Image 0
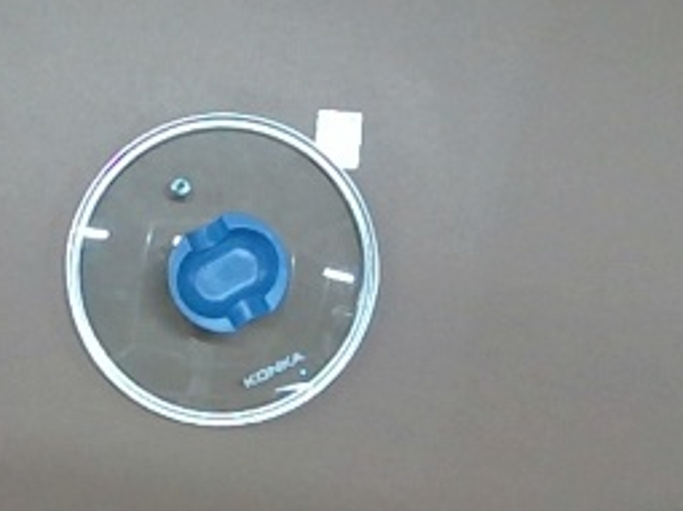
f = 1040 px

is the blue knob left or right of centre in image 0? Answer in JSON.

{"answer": "left"}

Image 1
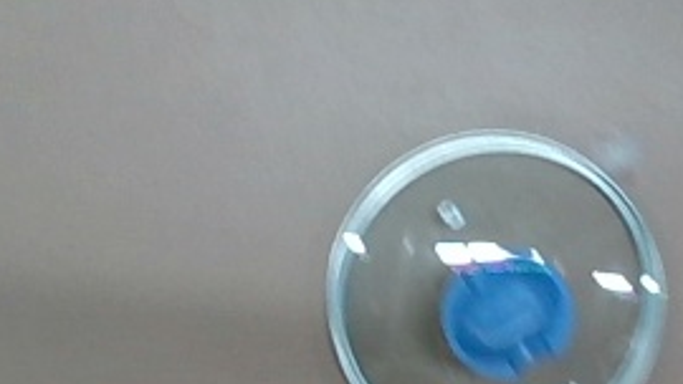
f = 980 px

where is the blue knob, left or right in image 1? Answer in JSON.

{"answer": "right"}

